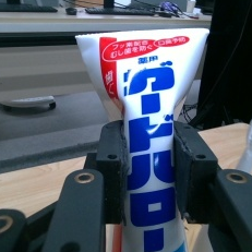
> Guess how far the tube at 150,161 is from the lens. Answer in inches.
Somewhere near 3.5in.
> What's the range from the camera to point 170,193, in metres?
The camera is 0.090m from point 170,193.
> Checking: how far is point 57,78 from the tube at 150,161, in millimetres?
Approximately 1279mm.
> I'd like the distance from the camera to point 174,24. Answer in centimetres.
About 141.9cm from the camera.
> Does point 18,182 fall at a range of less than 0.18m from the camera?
no
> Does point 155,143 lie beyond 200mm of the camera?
no
